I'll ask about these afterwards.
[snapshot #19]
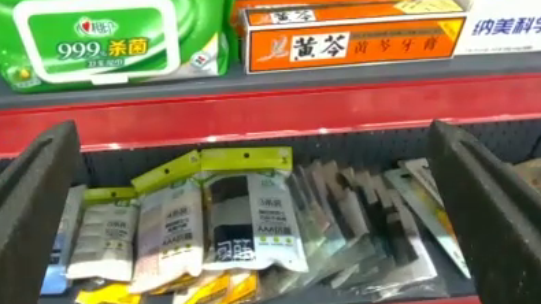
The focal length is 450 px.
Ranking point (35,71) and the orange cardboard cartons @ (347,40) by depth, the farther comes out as the orange cardboard cartons @ (347,40).
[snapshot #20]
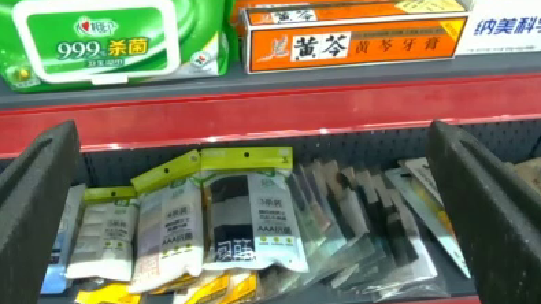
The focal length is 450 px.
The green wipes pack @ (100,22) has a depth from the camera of 32.5 cm.
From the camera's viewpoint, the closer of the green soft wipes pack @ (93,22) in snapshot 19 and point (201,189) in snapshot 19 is the green soft wipes pack @ (93,22) in snapshot 19.
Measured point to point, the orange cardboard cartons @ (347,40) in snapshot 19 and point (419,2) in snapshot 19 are 8.6 cm apart.
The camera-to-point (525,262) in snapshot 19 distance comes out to 8.7 cm.
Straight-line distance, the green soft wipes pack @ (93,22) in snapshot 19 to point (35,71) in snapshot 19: 6.8 cm.
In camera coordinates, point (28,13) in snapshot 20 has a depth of 30.7 cm.
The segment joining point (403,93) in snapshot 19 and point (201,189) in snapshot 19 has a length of 40.8 cm.
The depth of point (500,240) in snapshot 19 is 9.6 cm.
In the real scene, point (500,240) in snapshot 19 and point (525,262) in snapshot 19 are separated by 0.9 cm, point to point.
